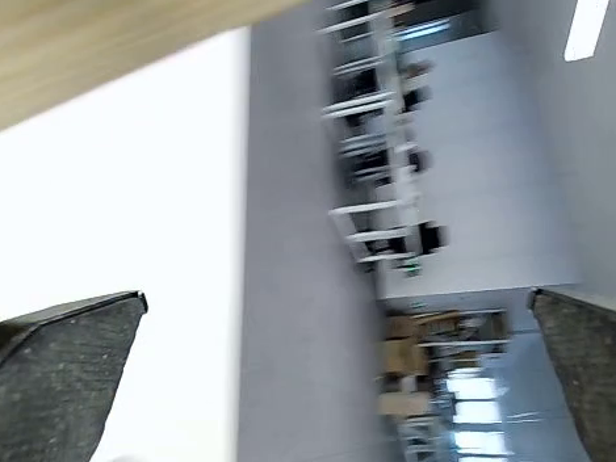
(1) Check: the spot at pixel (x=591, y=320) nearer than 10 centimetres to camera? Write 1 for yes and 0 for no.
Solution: 1
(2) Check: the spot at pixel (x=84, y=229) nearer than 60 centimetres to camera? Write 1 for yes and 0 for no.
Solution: 1
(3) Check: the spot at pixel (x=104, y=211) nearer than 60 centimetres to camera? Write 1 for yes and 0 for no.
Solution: 1
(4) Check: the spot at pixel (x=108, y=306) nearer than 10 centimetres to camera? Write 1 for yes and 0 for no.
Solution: 1
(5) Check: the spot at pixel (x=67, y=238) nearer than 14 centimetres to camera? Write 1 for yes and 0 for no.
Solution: 0
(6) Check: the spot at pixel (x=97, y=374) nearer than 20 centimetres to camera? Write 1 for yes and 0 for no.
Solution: 1
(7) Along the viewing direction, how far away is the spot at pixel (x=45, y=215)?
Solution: 25.8 centimetres.
